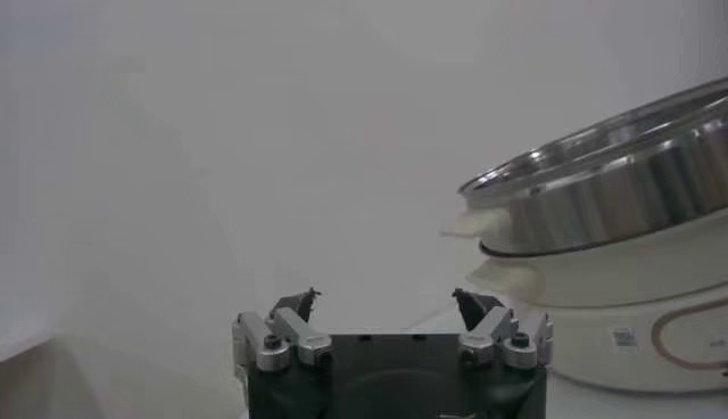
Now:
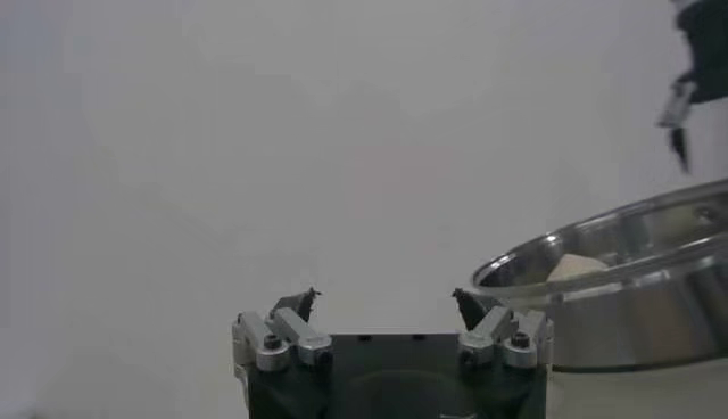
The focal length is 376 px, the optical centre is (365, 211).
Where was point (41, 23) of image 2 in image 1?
out of view
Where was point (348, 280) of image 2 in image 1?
[343, 206]
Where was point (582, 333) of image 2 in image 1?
[559, 218]
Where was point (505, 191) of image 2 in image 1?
[492, 117]
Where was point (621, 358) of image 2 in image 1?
[591, 236]
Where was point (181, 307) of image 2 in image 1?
[184, 236]
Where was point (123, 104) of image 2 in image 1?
[105, 32]
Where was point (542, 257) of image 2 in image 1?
[527, 171]
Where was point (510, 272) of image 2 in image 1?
[497, 182]
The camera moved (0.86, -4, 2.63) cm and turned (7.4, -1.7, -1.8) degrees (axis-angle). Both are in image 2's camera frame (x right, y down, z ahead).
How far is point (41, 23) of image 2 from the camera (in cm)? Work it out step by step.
In image 1: out of view, so can't triangulate
Depth ≈ 56.2 cm
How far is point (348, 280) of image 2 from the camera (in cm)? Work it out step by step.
In image 1: (343, 206)
Lens distortion: small
Corrected for the turn = (343, 206) rotated by (-7.4, 1.7, 1.8) degrees = (353, 254)
Parallax in y = 254 − 280 = -26 px
Pixels from centre = 254 − 211 = 43 px
Depth = (focal length × move down − pixels from centre × move ahead) / parallax = (376 × (-4) − 43 × 2.63) / (-26) = (-1504 − 113.09) / (-26) = -1617.09 / (-26) = 62.2 cm
